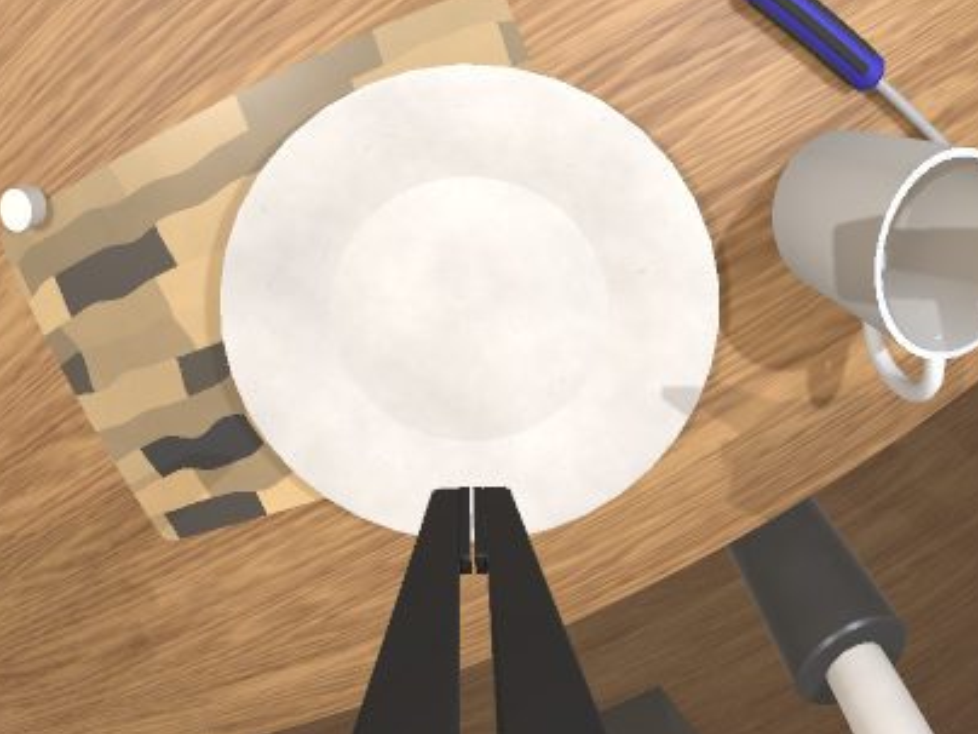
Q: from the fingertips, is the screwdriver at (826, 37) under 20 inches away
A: yes
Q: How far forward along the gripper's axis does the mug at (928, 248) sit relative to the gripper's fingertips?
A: 14.2 centimeters
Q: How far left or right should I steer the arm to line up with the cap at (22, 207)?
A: left: 22.5 centimeters
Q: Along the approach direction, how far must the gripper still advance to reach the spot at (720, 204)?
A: 17.1 centimeters
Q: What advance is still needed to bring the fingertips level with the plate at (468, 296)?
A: 17.1 centimeters
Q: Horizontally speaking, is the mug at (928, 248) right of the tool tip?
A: yes
